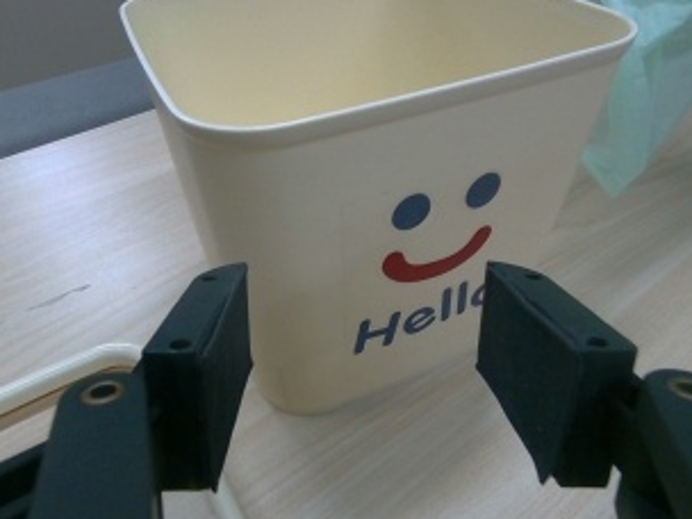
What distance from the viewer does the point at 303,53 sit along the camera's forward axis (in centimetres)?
26.1

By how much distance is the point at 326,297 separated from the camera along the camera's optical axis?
6.60 inches

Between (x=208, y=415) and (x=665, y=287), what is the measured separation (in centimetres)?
27.9

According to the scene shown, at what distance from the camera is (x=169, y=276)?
289 millimetres

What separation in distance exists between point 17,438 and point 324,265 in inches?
6.74

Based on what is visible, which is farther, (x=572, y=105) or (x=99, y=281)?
(x=99, y=281)

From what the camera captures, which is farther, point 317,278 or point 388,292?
point 388,292

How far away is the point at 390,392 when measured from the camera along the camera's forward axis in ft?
0.748

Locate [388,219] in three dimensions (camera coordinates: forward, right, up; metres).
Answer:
(0.155, 0.013, 0.012)

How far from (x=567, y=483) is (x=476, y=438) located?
0.465 ft

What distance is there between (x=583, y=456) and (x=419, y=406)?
152 mm

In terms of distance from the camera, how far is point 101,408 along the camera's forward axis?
63mm

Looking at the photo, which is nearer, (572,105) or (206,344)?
(206,344)

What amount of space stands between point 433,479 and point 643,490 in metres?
0.143

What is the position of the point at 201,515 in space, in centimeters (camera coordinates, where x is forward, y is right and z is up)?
(18.8, -5.7, -10.0)

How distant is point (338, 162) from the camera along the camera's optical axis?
0.131 metres

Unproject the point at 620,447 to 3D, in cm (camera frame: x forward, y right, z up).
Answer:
(7.2, 3.9, -2.7)

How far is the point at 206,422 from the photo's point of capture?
0.241 feet

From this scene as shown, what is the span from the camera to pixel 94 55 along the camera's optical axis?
4.558ft

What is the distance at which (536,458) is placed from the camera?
8.2cm

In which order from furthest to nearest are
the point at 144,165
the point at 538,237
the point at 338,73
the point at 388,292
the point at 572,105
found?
the point at 144,165
the point at 338,73
the point at 538,237
the point at 388,292
the point at 572,105

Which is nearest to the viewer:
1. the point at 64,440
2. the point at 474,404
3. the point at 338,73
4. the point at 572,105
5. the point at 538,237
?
the point at 64,440

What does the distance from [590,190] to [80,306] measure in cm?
33.1
